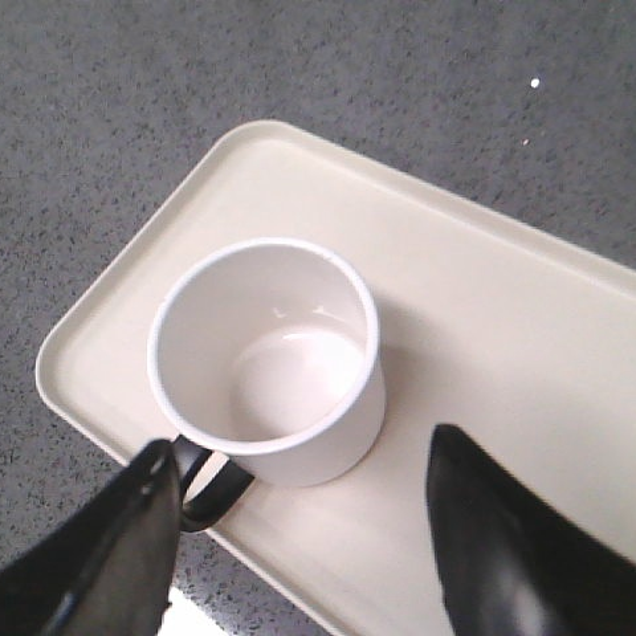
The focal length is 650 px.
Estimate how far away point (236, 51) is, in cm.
47.0
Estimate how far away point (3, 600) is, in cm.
6.8
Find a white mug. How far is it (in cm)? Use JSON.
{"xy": [265, 371], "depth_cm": 34.8}
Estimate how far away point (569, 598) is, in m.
0.065
